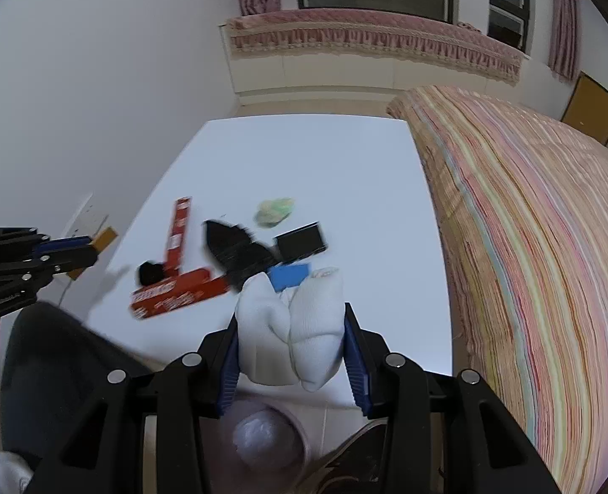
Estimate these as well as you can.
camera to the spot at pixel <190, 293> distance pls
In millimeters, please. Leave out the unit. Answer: 198
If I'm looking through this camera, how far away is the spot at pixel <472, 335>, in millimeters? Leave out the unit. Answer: 315
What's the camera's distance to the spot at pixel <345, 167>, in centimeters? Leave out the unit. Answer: 29.2
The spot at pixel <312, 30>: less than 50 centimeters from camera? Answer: no
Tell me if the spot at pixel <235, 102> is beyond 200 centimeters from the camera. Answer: no
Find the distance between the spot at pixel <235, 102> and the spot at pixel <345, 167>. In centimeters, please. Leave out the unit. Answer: 154.6
